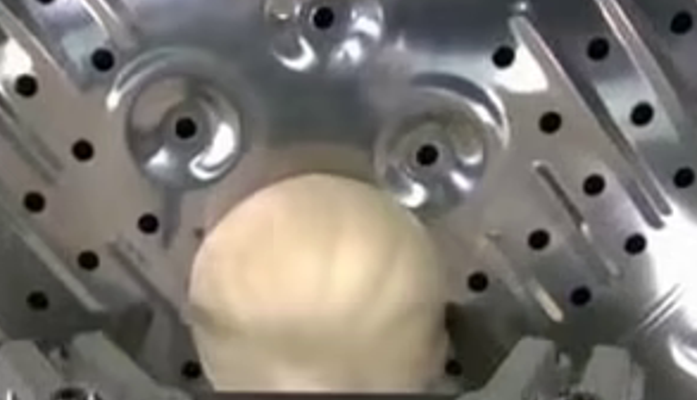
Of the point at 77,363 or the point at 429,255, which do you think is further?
the point at 429,255

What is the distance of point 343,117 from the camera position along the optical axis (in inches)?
9.16

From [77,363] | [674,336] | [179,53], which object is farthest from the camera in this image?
[674,336]

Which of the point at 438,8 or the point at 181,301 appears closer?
the point at 438,8

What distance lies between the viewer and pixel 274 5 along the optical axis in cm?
21.9

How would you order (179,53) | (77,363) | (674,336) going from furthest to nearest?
(674,336), (179,53), (77,363)

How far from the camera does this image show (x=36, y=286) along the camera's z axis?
24.3cm

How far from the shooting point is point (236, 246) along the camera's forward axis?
219mm

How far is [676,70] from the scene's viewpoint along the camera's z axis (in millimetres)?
238

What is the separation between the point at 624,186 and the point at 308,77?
4.09 inches

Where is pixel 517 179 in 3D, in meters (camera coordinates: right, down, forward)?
(0.051, -0.007, 0.245)

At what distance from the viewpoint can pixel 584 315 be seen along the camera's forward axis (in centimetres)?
26.4

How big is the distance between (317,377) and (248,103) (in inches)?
3.15

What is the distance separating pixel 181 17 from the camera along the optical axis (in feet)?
0.714

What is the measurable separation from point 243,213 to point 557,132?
9.8cm

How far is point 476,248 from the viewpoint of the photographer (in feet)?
0.828

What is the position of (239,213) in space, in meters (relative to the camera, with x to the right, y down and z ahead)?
(-0.032, 0.004, 0.225)

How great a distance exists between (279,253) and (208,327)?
0.150 feet

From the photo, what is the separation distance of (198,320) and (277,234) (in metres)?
0.051

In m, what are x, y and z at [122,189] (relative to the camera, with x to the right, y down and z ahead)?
(-0.069, -0.003, 0.233)

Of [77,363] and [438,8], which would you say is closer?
[77,363]

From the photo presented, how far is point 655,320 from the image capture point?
0.849 ft
